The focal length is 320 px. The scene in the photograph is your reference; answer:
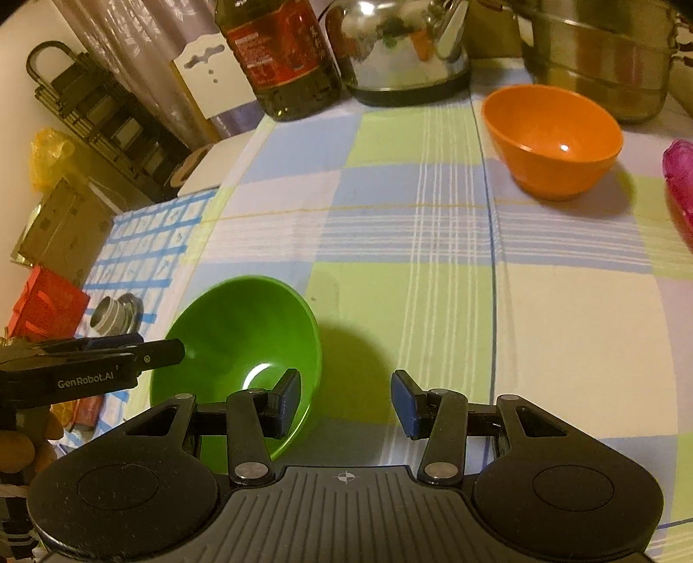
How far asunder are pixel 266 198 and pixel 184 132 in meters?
1.99

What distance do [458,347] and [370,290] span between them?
0.10 m

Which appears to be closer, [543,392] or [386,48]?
[543,392]

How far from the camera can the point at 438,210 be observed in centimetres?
32.6

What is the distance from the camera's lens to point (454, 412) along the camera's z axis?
7.9cm

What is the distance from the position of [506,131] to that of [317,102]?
350mm

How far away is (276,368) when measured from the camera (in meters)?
0.28

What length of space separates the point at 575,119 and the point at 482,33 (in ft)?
1.13

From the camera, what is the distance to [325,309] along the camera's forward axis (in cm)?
31.1

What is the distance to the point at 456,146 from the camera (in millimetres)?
369

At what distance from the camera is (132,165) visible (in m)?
1.66

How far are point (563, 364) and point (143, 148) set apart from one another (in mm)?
2444

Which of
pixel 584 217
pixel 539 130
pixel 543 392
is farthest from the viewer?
pixel 539 130

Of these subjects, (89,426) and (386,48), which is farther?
(89,426)

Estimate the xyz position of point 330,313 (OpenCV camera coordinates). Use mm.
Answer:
(-10, 17, 306)

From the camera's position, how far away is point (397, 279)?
0.30 m

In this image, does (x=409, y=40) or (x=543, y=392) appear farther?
(x=409, y=40)

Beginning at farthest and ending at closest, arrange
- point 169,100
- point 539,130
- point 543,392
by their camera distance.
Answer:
1. point 169,100
2. point 539,130
3. point 543,392

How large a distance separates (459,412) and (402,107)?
1.652 feet

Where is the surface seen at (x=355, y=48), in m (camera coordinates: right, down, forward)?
(0.022, -0.381, 0.396)

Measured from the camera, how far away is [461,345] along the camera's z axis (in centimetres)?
24.9

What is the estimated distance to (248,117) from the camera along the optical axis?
5.322 feet

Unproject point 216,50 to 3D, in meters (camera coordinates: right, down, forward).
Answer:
(-0.538, -1.051, 1.025)
